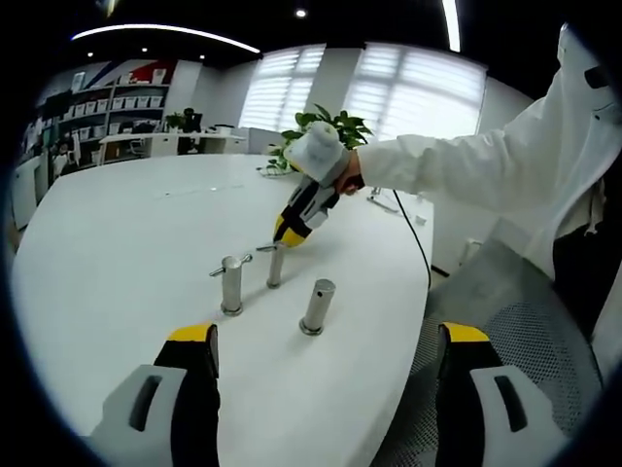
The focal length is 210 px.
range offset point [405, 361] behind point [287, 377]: 4 cm
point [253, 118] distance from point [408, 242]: 398 cm
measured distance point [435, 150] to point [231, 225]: 37 cm
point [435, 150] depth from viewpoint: 25 cm
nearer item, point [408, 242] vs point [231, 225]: Point [231, 225]
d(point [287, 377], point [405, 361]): 14 cm
